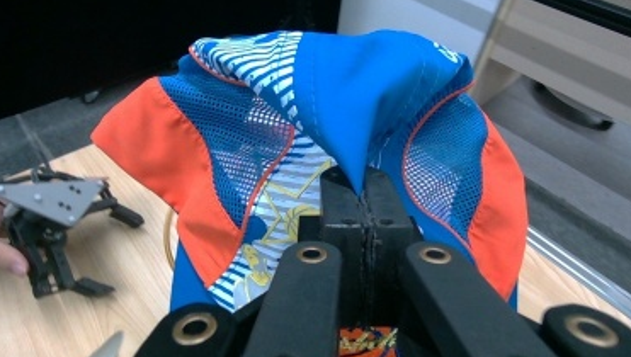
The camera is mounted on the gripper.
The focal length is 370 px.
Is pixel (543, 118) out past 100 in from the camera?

No.

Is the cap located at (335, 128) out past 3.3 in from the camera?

Yes.

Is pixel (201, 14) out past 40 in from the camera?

Yes.

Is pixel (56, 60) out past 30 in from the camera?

Yes.

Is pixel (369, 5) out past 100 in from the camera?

No.

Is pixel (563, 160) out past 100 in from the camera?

No.

